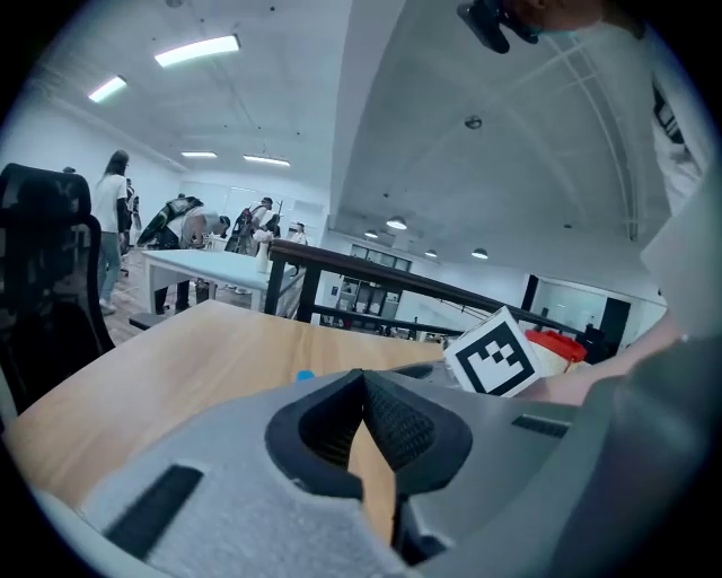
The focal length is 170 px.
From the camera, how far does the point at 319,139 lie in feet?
10.156

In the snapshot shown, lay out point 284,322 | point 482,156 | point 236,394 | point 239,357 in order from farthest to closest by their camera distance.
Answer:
point 482,156, point 284,322, point 239,357, point 236,394

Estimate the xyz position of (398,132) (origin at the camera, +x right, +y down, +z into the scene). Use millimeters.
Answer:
(647, -2652, 2310)

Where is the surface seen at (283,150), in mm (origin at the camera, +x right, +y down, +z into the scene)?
(-1943, -3409, 3390)

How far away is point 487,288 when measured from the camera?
5108 millimetres

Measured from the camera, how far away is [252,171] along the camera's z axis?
3890 millimetres

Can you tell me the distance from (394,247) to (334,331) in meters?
7.348

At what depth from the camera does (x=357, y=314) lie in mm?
734

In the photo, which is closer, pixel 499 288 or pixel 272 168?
pixel 272 168

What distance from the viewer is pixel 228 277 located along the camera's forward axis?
2.774 ft

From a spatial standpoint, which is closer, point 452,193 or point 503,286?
point 452,193

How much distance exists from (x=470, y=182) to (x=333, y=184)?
2.858 meters

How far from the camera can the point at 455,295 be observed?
78.3 cm

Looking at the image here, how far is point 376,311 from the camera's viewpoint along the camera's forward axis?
8042 millimetres

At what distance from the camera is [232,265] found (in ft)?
3.453

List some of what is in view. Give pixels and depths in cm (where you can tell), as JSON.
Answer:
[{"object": "blue toy block", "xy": [305, 376]}, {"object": "wooden table", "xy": [169, 373]}, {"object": "red-topped container", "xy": [557, 343]}, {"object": "black office chair", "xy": [45, 282]}, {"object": "white table", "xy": [203, 266], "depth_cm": 82.9}, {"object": "white marker cube", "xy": [493, 352], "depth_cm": 11.3}]

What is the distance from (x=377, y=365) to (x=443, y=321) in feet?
20.894

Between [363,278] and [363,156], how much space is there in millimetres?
3718
